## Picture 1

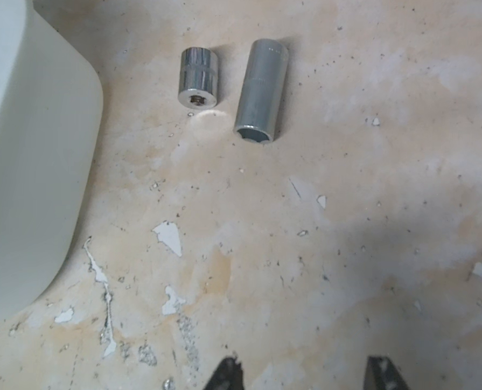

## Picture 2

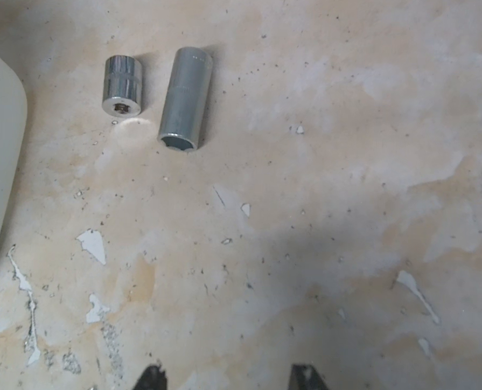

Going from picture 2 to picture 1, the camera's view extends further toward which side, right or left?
left

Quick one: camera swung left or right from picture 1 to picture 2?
right

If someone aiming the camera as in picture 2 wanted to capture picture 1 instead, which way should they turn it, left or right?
left

